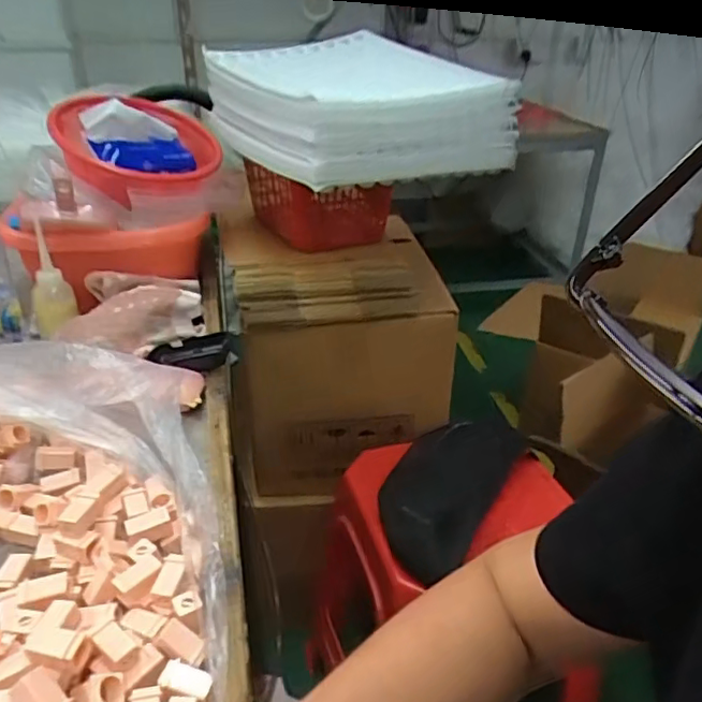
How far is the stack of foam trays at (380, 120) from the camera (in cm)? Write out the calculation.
Edges: (213, 125), (519, 90)
Physical span ≈ 43.7 cm
Span in pixels = √((519 − 213)² + (125 − 90)²) = 308 px
Focal length ≈ 630 px
Distance = focal length × physical span / span in pixels = 630 × 43.7 / 308 = 89.4 cm
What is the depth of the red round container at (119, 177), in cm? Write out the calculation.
Edges: (61, 102), (201, 187)
Physical span ≈ 23.0 cm
Span in pixels = √((201 − 61)² + (187 − 102)²) = 164 px
Distance = focal length × physical span / span in pixels = 630 × 23.0 / 164 = 88.4 cm
